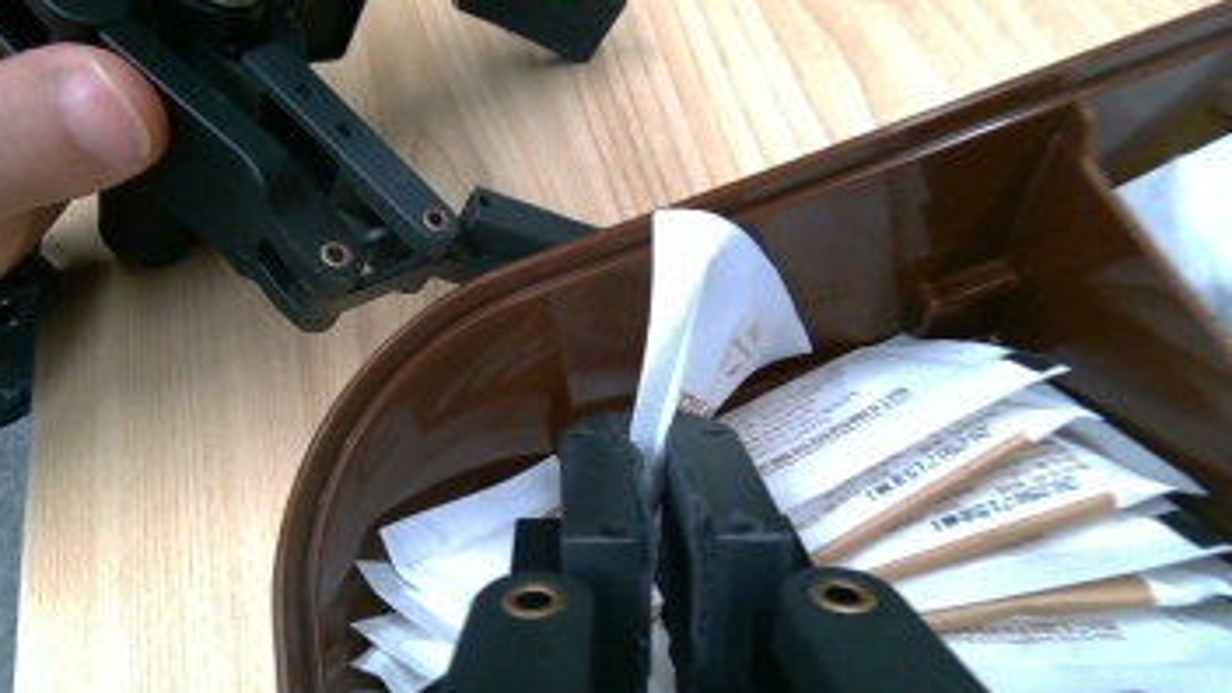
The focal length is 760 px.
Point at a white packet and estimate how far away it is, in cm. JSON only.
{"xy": [1058, 484], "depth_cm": 10.8}
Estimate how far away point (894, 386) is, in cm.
13.0
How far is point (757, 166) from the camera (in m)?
0.189
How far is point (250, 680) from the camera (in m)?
0.167
